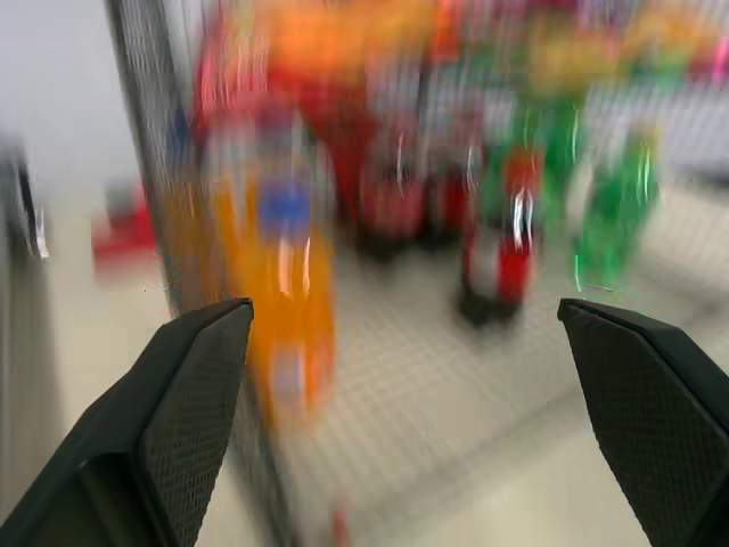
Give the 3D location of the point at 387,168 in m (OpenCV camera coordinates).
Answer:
(0.021, -0.097, 0.407)

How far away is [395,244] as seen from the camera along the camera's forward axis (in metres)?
0.447

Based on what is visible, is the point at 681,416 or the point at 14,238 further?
the point at 14,238

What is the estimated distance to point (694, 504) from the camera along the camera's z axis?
0.063 meters

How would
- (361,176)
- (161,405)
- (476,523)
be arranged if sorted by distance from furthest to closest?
(361,176) → (476,523) → (161,405)

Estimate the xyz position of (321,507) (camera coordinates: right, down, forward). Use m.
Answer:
(-0.025, 0.135, 0.260)

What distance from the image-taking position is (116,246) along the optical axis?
46.4 cm

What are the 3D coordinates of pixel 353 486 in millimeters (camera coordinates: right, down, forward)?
(-7, 129, 273)

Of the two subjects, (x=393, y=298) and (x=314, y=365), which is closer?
(x=314, y=365)

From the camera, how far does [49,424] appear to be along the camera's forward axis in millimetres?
296

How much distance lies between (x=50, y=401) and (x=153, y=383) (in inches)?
12.62

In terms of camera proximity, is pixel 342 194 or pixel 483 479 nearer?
pixel 483 479

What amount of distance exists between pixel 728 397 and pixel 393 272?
0.394 metres

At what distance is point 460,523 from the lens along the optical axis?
0.256m

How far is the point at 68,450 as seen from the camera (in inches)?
2.24

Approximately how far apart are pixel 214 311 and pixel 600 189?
40.4 centimetres

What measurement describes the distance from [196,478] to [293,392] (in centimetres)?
24.1

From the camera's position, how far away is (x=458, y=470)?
28.5cm

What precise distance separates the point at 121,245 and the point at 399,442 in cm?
35.1

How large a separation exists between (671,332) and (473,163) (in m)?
0.342

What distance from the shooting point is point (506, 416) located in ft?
1.058

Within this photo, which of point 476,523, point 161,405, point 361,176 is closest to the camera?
point 161,405

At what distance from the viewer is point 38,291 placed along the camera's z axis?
1.343 feet
